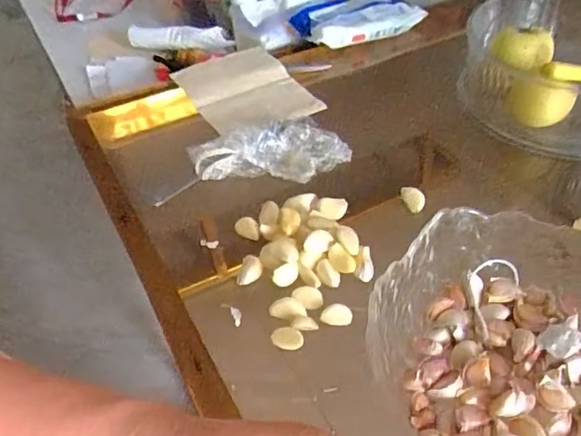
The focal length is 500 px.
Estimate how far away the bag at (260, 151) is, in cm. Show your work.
Edges: (191, 160), (350, 148)
True size: about 16.0 cm
Size in pixels = sqrt((350 - 191)^2 + (160 - 148)^2) = 159 px
Distance = focal length * true size / size in pixels = 500 * 16.0 / 159 = 50.3 cm
